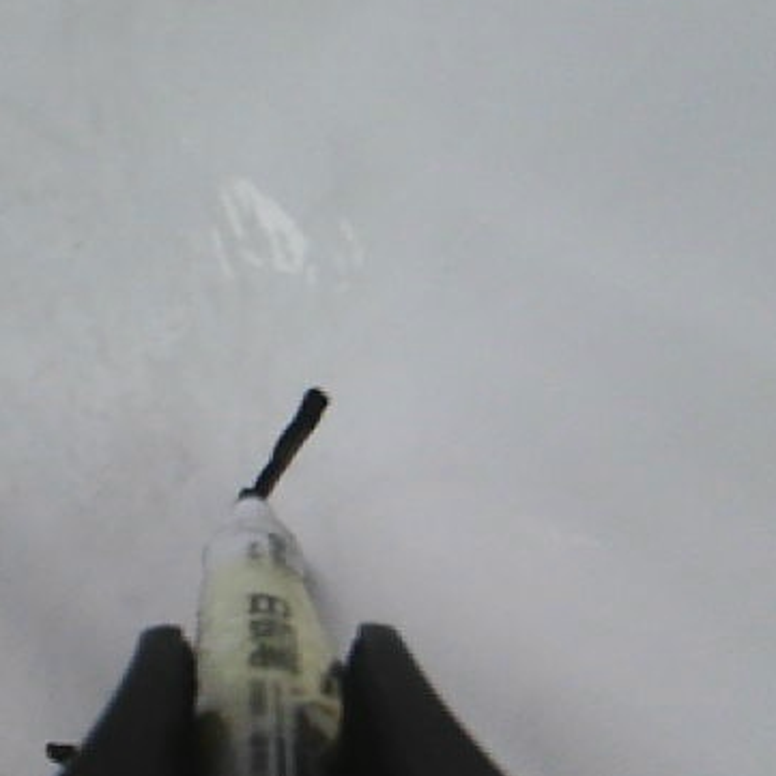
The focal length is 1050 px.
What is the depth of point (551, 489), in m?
0.18
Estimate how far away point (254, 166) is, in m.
0.21
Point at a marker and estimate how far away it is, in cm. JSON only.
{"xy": [265, 660], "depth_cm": 10.0}
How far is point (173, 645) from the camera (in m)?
0.11
